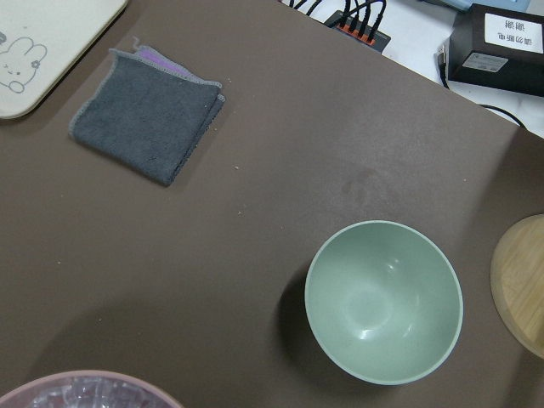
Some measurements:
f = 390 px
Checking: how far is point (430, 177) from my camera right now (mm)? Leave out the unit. 427
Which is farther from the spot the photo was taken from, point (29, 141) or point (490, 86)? point (490, 86)
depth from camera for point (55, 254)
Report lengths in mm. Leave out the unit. 381
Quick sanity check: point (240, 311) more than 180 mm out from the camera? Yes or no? yes
